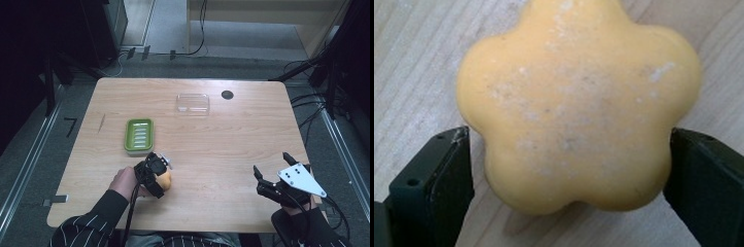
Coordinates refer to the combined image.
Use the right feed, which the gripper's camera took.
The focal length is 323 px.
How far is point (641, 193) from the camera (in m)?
0.08
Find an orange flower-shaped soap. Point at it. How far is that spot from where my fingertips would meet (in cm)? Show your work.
Where the fingertips would meet: at (565, 150), depth ≈ 11.2 cm
Orange flower-shaped soap: at (578, 93), depth ≈ 7.3 cm
Forward = object depth − fingertip depth = 7.3 − 11.2 = -3.9 cm
Right of the fingertips ≈ 0.0 cm
Down from the fingertips ≈ -1.4 cm
Distance = √(forward² + right² + down²) = √((-3.9)² + 0.0² + (-1.4)²) = 4.1 cm
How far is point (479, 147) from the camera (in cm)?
11.6
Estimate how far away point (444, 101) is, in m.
0.12
